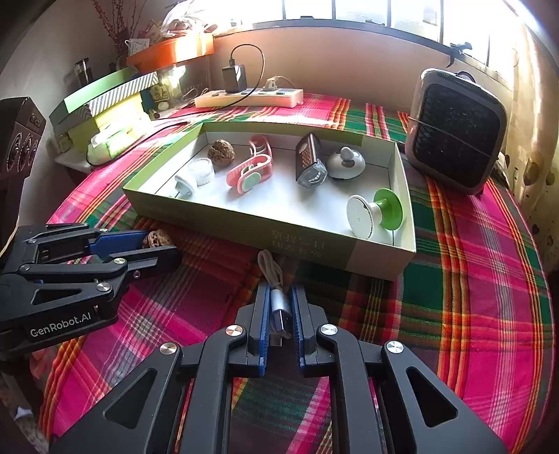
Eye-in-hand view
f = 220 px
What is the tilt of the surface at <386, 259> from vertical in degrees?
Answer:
1°
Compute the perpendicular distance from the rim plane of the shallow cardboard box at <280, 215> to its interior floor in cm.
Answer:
3.5 centimetres
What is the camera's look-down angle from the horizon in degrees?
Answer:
48°
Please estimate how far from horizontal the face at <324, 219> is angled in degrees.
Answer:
1°
